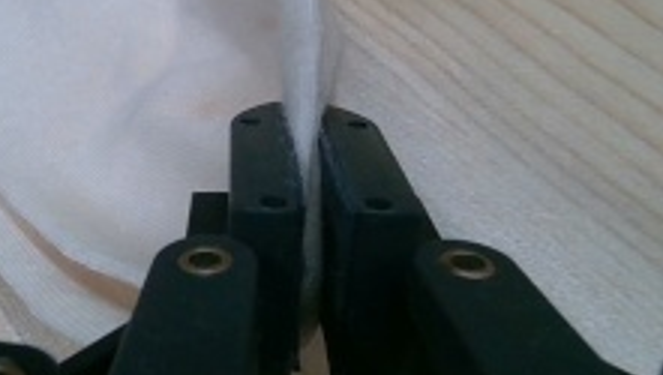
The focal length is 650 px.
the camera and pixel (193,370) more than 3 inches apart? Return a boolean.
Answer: false
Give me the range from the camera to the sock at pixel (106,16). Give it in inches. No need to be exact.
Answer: around 5 inches
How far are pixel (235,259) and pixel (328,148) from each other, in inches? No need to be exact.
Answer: around 1 inch
